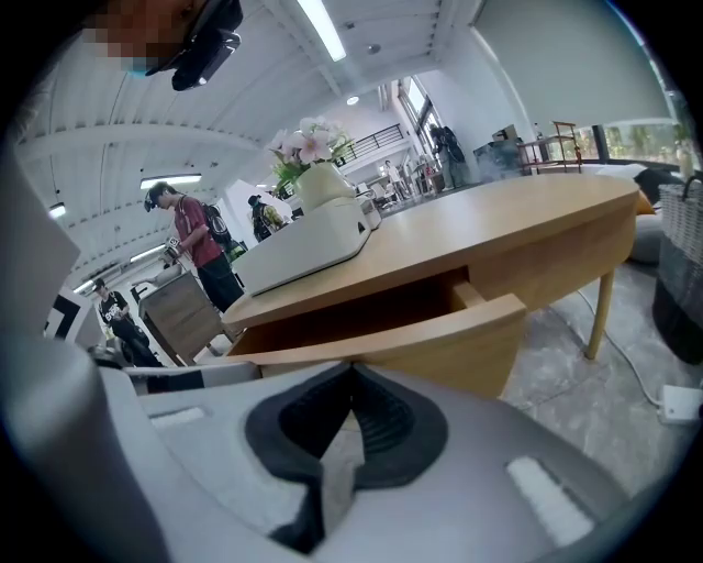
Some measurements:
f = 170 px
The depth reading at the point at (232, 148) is 2319 mm.
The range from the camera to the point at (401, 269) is 135 mm.
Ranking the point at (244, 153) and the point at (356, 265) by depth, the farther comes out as the point at (244, 153).
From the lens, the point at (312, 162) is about 238 mm away.
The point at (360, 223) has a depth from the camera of 322 mm.
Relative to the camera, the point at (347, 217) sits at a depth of 249 mm.
